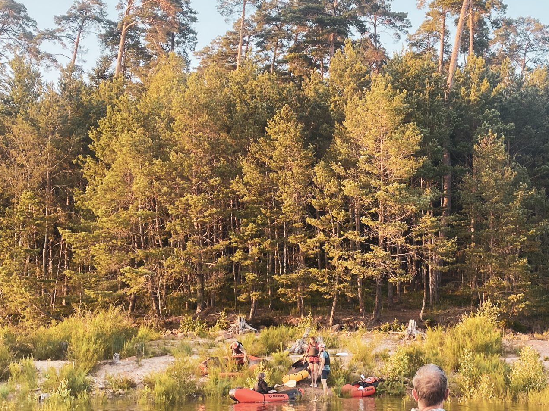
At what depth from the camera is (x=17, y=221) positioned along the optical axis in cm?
3232

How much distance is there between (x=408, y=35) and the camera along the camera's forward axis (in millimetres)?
45791

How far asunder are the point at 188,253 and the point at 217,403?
44.7ft

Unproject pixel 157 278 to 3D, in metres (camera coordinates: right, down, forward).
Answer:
(-4.86, 3.13, 29.73)

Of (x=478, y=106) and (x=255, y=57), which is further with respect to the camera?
(x=255, y=57)

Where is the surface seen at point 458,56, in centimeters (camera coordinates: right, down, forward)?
(1028, -834, 3773)

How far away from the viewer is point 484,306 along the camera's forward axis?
25287 mm

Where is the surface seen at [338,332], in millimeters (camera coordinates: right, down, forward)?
(2439, 4852, 25750)

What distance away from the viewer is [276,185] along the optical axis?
30.1 metres

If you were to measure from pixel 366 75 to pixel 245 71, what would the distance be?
601 cm

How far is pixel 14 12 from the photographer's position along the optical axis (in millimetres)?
49752

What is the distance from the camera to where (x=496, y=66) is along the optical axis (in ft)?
142

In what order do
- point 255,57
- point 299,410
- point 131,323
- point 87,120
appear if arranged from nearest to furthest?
1. point 299,410
2. point 131,323
3. point 87,120
4. point 255,57

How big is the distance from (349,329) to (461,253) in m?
6.62

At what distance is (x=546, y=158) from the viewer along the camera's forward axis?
35.4 metres

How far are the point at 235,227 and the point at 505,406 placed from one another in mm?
20159

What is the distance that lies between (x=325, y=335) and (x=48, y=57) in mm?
35607

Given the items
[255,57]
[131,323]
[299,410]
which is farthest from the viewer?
[255,57]

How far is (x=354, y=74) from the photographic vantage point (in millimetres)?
33121

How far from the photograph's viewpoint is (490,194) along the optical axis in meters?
27.7

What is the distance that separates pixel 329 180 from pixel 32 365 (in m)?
14.3

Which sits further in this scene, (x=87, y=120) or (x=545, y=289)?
(x=87, y=120)

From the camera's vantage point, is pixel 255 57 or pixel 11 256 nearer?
pixel 11 256
